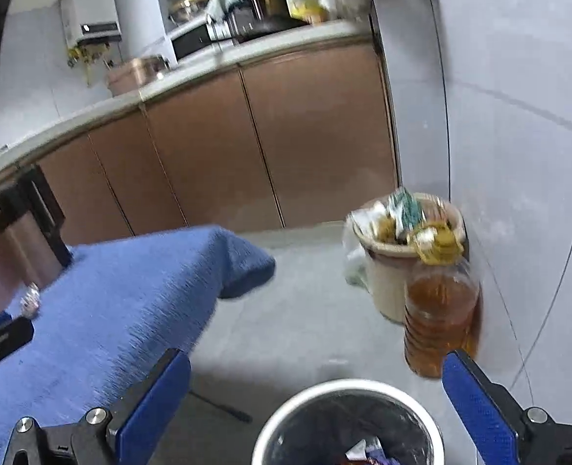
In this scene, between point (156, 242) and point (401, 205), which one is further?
point (401, 205)

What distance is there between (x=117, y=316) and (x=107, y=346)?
0.175 feet

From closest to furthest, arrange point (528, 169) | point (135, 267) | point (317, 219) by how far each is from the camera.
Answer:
point (528, 169) → point (135, 267) → point (317, 219)

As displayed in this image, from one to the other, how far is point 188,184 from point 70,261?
69.5 cm

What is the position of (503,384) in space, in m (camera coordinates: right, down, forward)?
(0.338, 0.231, 0.334)

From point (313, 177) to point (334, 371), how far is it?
2.152 ft

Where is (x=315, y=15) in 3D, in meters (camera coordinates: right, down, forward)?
(0.103, -1.001, 1.113)

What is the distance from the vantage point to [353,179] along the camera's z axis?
1.023 m

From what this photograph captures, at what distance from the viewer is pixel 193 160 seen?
3.736ft

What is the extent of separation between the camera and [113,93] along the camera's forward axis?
132.8 cm

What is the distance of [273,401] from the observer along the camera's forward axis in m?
0.661

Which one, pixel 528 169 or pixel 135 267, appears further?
pixel 135 267

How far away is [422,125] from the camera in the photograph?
2.291 ft

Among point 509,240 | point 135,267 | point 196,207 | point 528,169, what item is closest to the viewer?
point 528,169

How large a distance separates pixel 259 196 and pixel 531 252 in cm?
97.8

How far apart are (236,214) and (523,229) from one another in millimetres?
1059

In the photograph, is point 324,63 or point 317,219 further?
point 317,219

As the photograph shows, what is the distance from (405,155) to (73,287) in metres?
0.838

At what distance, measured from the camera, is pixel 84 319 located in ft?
1.130

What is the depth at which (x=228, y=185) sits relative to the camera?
1161 mm

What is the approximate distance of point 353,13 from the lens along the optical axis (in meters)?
0.623

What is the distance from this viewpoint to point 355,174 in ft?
3.313

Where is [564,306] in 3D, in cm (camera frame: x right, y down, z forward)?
(26.8, 6.4, 19.1)
